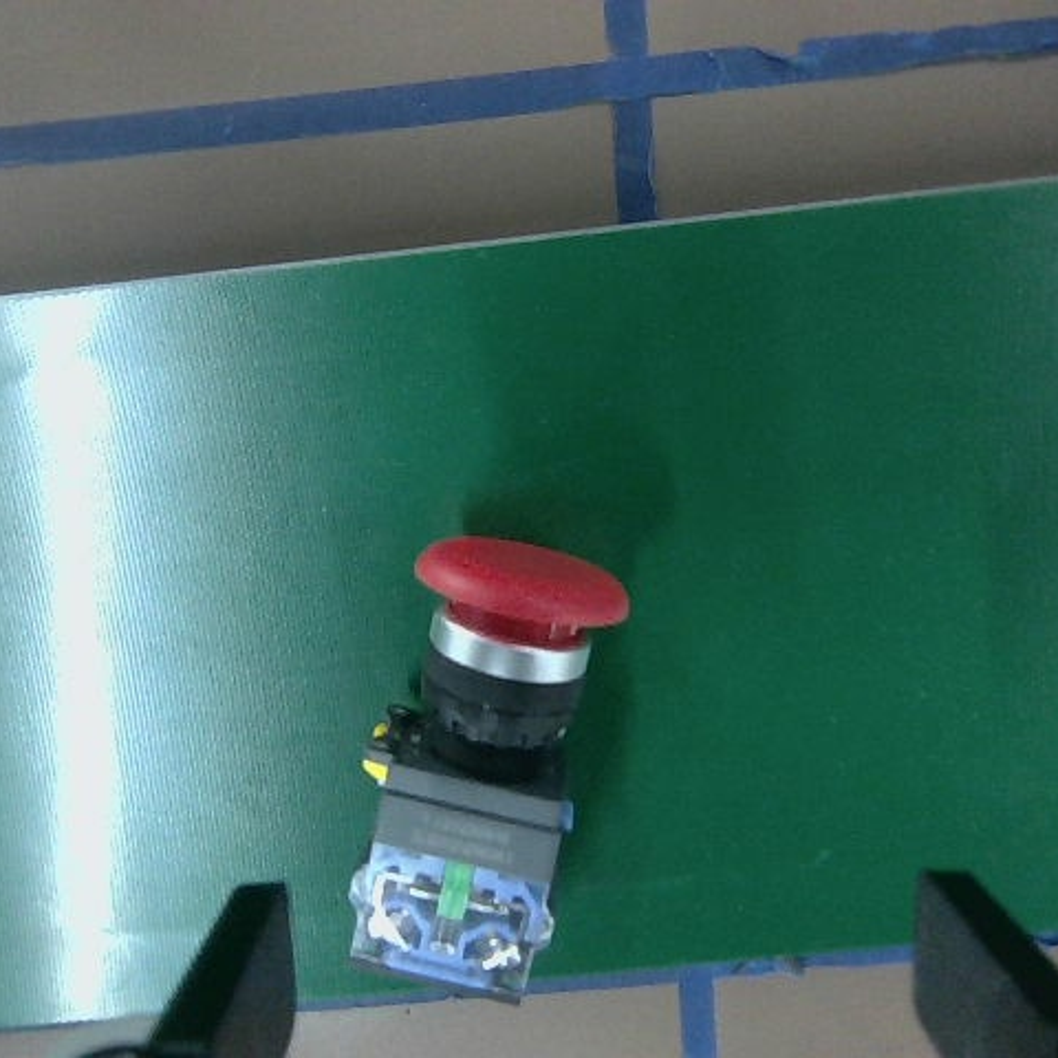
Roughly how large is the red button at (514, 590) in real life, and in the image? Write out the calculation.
Physical size: about 4.0 cm
Opposite edges: (415, 569), (628, 616)
Apparent size = sqrt((628 - 415)^2 + (616 - 569)^2) = 218 px
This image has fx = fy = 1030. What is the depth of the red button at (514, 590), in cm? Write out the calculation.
Distance = focal length * physical size / apparent size = 1030 * 4.0 / 218 = 18.9 cm
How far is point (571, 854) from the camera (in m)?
0.210
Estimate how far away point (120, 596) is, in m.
0.206
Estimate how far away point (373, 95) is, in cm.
25.1
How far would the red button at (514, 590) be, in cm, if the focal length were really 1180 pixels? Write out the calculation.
Distance = focal length * physical size / apparent size = 1180 * 4.0 / 218 = 21.7 cm
